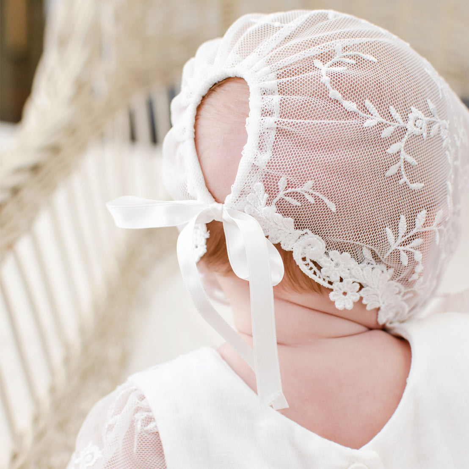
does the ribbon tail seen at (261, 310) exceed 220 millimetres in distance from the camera Yes
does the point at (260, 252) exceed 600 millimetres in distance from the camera No
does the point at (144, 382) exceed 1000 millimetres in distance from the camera No
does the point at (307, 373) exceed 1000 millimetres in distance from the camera No
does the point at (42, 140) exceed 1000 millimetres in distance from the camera No
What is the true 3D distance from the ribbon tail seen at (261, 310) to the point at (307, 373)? About 71 millimetres apart.
